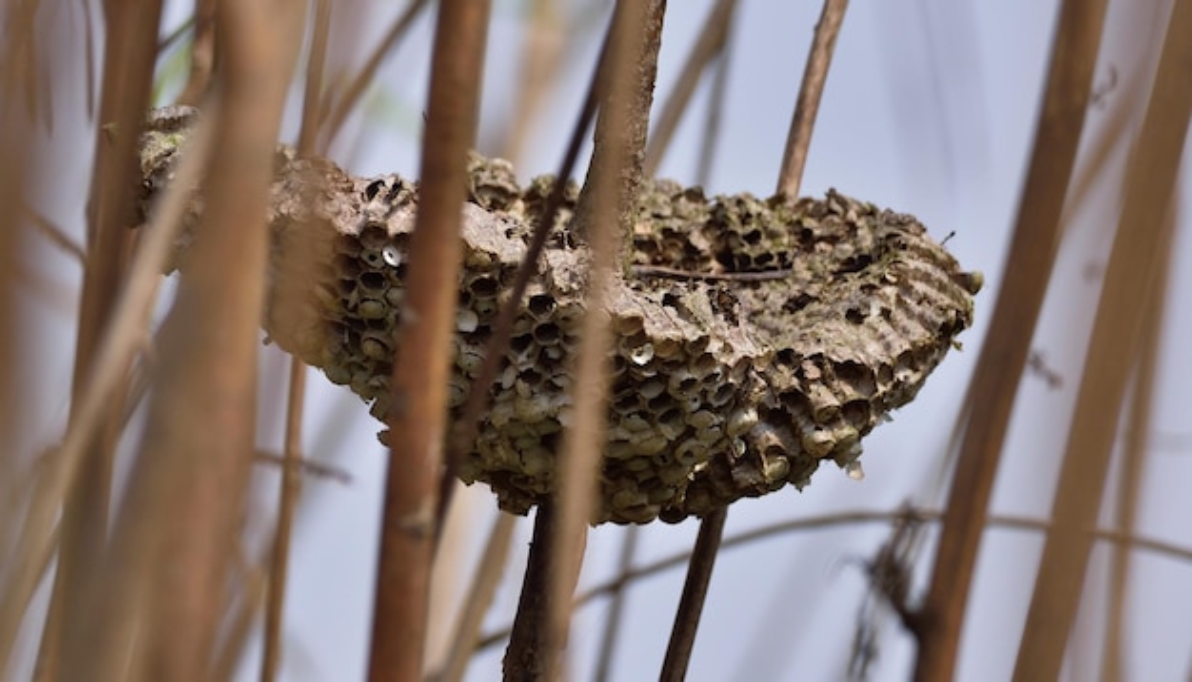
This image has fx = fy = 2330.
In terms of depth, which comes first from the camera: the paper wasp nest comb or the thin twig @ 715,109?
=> paper wasp nest comb
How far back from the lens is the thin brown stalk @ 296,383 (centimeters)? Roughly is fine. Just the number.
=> 48
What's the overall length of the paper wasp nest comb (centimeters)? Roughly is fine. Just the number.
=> 15
